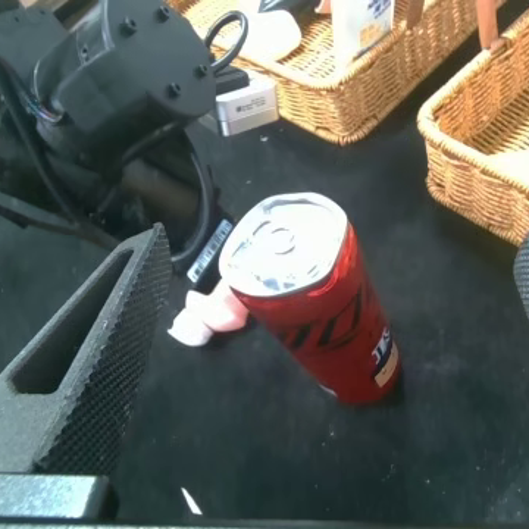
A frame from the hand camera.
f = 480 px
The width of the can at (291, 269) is 0.051 m.
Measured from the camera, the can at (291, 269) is 0.193 m away.
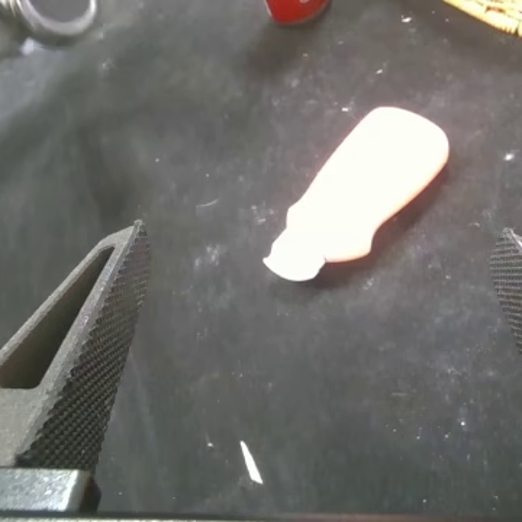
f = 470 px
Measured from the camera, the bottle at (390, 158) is 0.260 m away.
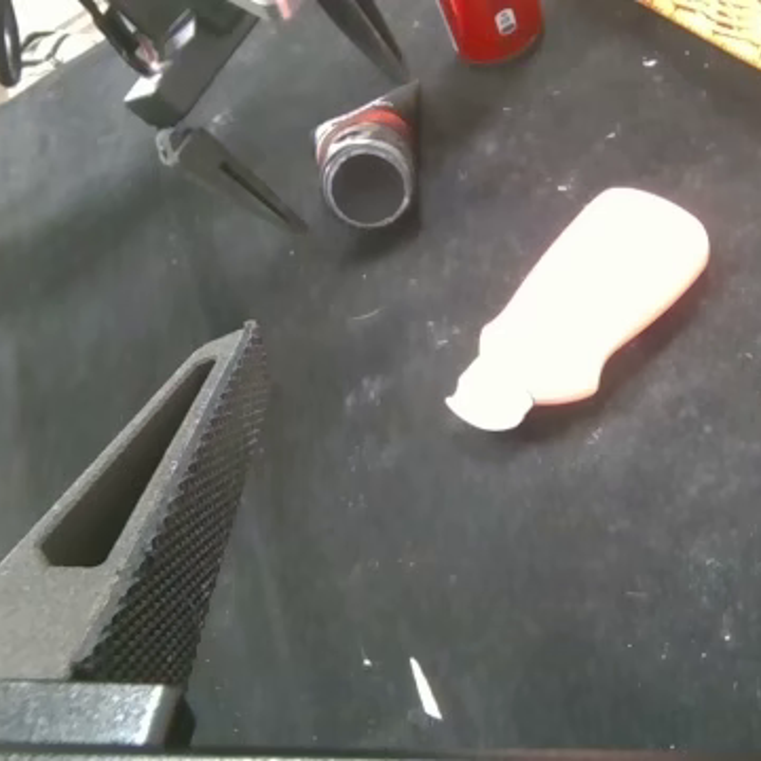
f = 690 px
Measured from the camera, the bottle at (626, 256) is 0.270 m away.
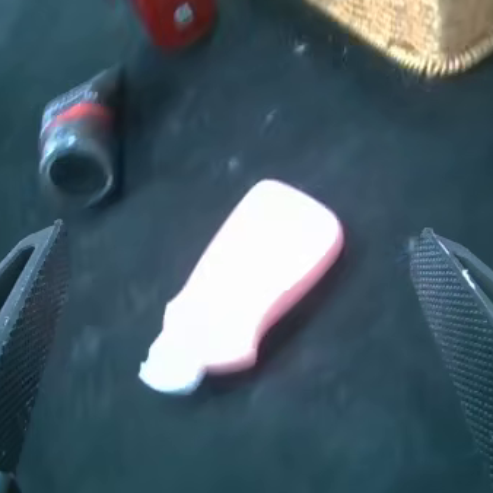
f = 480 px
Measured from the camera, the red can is 0.341 m away.
